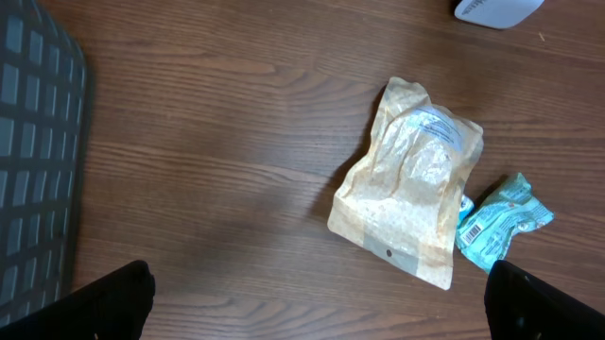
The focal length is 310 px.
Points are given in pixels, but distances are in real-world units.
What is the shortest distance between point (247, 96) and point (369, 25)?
18.2 centimetres

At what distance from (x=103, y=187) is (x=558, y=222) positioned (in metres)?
0.59

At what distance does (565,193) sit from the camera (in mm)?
425

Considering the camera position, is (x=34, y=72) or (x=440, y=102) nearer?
(x=34, y=72)

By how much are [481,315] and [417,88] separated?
311mm

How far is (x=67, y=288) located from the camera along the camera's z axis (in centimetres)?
33.5

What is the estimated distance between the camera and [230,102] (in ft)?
1.20

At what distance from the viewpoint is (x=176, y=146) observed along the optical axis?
0.36 meters

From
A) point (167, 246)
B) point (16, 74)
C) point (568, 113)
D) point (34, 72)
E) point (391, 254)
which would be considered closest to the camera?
point (16, 74)

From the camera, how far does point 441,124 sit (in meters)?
0.36

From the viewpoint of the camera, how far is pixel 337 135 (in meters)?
0.38

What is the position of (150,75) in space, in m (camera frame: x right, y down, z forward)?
(-0.178, -0.111, 0.355)

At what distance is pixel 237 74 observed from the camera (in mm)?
368

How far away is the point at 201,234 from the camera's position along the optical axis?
1.179 ft

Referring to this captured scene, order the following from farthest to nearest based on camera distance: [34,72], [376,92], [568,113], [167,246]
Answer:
[568,113]
[376,92]
[167,246]
[34,72]

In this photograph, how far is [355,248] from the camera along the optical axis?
0.38 m

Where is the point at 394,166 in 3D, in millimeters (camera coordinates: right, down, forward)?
(105, -5, 356)

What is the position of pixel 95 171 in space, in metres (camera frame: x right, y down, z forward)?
(-0.237, 0.001, 0.345)

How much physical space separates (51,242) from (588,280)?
662 mm

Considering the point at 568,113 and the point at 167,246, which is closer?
the point at 167,246

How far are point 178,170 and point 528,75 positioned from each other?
482 mm

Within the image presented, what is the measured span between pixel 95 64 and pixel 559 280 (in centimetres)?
65.6

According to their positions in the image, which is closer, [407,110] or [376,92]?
[407,110]
